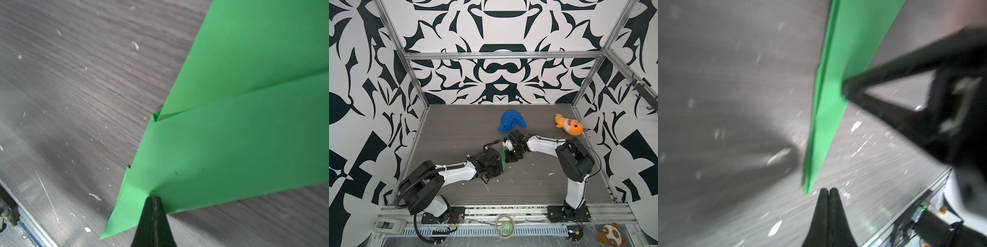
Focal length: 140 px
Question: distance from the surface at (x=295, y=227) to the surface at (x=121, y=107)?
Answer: It's about 4.0 inches.

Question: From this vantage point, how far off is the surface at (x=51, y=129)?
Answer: 4.8 inches or so.

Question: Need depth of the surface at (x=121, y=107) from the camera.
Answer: That's 3.3 inches.

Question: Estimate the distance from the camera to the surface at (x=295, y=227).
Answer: It's roughly 2.6 inches from the lens.

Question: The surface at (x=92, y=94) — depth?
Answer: Around 3.5 inches.

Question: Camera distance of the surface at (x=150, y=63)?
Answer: That's 2.7 inches.

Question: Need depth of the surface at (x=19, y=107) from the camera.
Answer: 5.4 inches, roughly.

